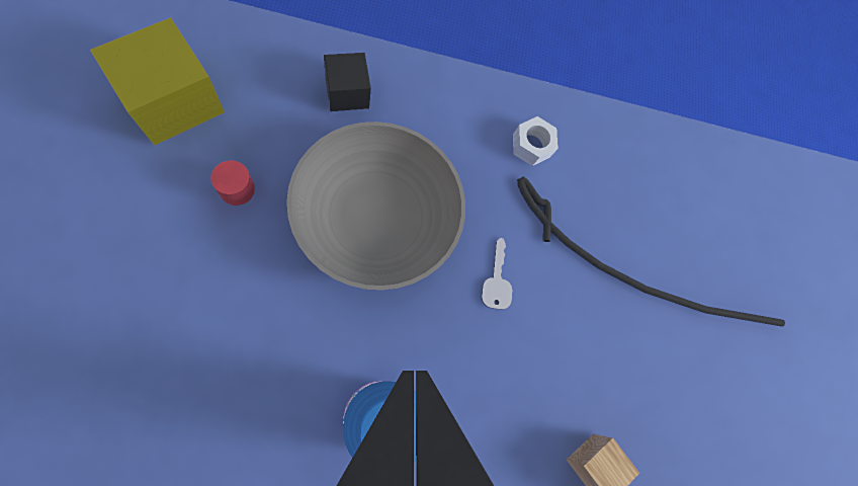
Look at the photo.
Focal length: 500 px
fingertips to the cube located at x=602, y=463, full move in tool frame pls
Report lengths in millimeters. right: 124, down: 151, forward: 139
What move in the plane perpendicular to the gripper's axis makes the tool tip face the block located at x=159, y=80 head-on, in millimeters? left: 170, up: 95
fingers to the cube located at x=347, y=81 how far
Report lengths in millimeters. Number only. 282
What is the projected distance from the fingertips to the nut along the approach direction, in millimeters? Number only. 289
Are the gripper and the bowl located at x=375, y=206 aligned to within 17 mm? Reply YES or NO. NO.
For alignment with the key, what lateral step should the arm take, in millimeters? right: 62
